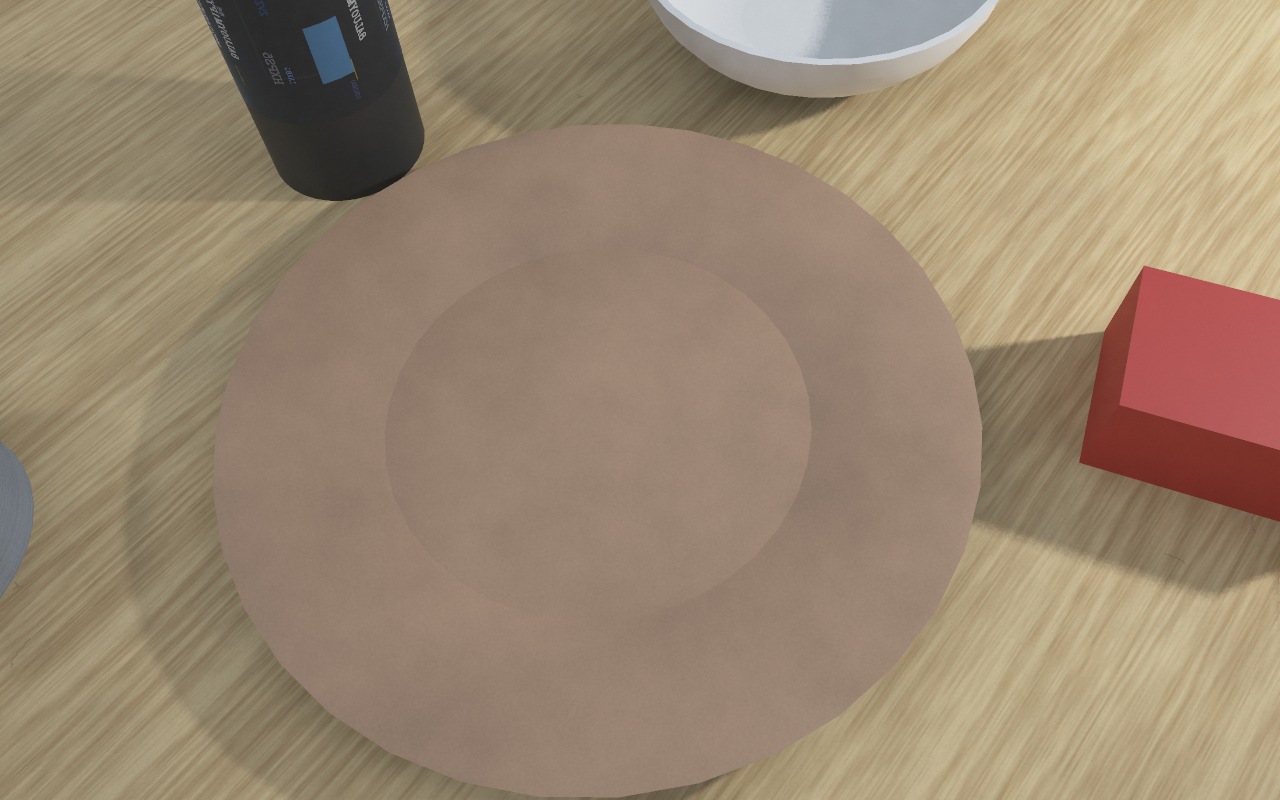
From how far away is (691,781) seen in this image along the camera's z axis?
0.920ft

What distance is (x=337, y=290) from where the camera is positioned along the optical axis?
0.370 meters

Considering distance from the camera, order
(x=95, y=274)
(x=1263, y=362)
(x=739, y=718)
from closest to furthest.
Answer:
1. (x=739, y=718)
2. (x=1263, y=362)
3. (x=95, y=274)

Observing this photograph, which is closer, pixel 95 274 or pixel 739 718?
pixel 739 718

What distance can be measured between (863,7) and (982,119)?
7.4 centimetres

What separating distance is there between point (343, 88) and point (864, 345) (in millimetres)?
197

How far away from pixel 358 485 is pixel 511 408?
5.5cm

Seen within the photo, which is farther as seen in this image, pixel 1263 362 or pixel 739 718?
pixel 1263 362

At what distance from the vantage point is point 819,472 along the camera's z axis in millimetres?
335

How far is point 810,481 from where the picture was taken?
334 mm

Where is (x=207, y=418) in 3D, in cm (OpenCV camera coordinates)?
(-14.6, 0.6, 36.0)

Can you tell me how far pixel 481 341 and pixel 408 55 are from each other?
15.4cm

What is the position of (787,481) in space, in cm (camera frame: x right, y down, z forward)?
(4.7, 2.6, 33.6)

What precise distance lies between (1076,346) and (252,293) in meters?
0.291

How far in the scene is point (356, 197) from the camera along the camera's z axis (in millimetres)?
407

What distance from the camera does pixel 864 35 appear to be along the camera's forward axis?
0.438 m

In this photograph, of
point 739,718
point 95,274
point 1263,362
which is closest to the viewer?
point 739,718

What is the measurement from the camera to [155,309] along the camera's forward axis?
0.384m

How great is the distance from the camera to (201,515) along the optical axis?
0.341m

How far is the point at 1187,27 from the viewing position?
0.440 m

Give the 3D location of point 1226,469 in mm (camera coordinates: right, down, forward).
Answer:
(174, 21, 315)

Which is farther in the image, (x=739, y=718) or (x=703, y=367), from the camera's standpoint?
(x=703, y=367)

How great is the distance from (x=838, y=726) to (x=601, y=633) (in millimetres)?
72
